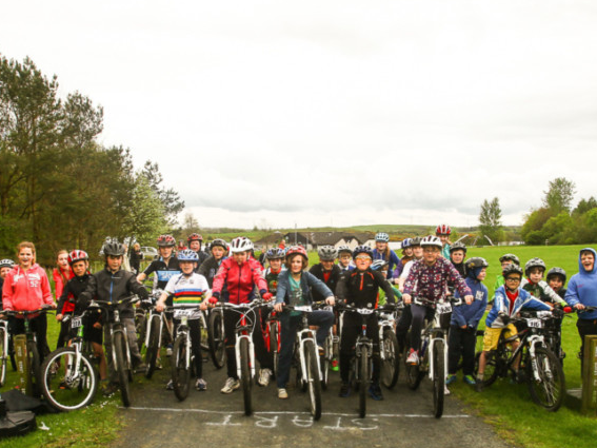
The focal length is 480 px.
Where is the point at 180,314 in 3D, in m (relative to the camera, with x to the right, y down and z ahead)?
(-1.74, 1.33, 6.91)

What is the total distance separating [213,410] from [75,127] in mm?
29673

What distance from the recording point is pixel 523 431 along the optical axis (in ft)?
19.4

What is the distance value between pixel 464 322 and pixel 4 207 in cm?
2676

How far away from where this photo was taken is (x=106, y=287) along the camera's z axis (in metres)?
7.17

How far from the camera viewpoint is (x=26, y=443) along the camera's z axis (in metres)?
5.20

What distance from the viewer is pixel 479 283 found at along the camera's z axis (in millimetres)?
8234

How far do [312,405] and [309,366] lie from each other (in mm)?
492

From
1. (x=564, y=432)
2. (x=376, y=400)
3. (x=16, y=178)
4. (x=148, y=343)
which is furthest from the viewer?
(x=16, y=178)

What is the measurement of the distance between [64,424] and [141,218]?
42765mm

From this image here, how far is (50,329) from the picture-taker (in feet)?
44.0

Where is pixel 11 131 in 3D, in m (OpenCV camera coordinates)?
(-16.10, -5.19, 25.74)

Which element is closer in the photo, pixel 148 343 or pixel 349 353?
pixel 349 353

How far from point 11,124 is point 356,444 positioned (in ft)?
92.1

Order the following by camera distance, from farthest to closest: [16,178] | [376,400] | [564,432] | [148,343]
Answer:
1. [16,178]
2. [148,343]
3. [376,400]
4. [564,432]

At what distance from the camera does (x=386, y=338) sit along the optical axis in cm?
737

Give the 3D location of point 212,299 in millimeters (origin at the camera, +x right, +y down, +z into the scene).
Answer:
(-1251, 1095, 6811)

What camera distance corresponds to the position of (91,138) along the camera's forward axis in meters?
36.8

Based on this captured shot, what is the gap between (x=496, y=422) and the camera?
20.5 feet

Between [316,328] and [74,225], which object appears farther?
[74,225]

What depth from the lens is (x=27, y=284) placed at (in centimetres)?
741

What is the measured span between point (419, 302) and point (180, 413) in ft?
12.2

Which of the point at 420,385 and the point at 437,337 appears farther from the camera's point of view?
the point at 420,385
